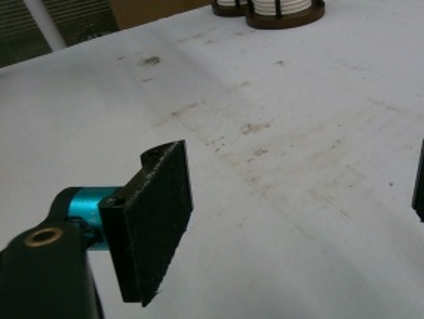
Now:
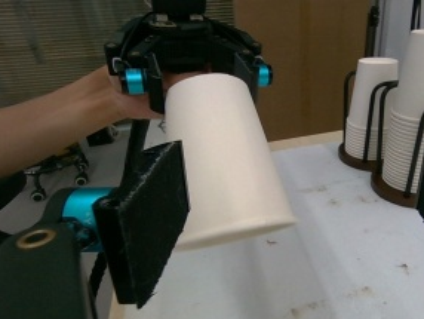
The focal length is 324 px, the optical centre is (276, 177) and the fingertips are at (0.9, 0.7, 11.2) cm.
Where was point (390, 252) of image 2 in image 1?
[267, 57]
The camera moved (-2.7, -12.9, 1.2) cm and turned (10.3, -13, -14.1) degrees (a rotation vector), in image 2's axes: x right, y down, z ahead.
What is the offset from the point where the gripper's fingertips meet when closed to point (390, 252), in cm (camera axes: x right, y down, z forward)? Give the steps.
In image 1: (267, 57)
Lens distortion: small
With the camera's turn undone = (267, 57) rotated by (-10.3, 13, 14.1) degrees = (362, 127)
Shift in y = 127 - 252 = -125 px
Pixels from centre = 127 - 177 = -50 px
Depth = (focal length * move down - pixels from centre * move ahead) / shift = (324 * (-12.9) - (-50) * 1.2) / (-125) = (-4179.6 - (-60)) / (-125) = -4119.6 / (-125) = 33.0 cm
Right of the camera = (x - centre x) * depth / focal length = (390 - 276) * 33.0 / 324 = 11.6 cm
Down from the camera = (y - centre y) * depth / focal length = (252 - 177) * 33.0 / 324 = 7.6 cm
From the fingertips = (right, down, depth) - fingertips = (11.6, 7.6, 33.0) - (0.9, 0.7, 11.2) = (10.7, 6.9, 21.8) cm
Would the fingertips close on that exact spot? no
